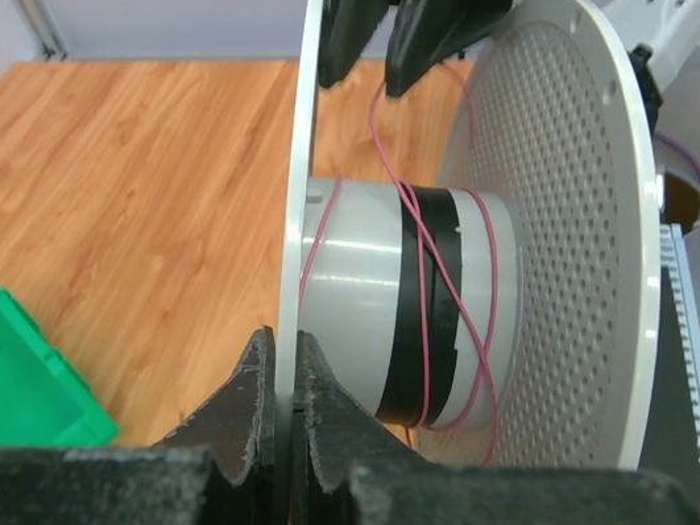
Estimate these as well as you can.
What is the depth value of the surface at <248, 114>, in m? 0.689 m
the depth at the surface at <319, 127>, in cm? 65.9 cm
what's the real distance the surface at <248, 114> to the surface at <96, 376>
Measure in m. 0.368 m
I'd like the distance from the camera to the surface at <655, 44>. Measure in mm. 415 mm
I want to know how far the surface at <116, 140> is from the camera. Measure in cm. 68.1 cm
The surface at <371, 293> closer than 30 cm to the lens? yep
